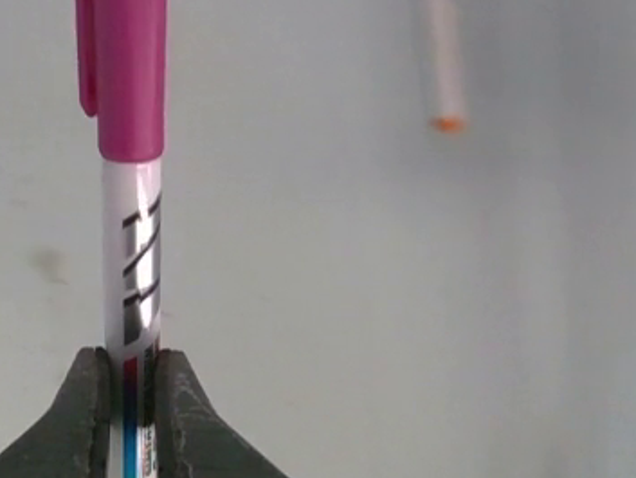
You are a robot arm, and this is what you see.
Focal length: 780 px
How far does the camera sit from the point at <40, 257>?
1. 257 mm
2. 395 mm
1. 257 mm
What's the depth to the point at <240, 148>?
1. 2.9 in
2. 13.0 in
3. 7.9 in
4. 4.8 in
2. 13.0 in
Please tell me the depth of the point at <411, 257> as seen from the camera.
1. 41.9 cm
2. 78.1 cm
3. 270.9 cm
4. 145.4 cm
1. 41.9 cm
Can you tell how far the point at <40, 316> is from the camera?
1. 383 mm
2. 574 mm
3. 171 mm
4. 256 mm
4. 256 mm
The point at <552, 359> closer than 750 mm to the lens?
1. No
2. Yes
2. Yes
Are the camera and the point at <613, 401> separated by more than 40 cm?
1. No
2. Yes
2. Yes
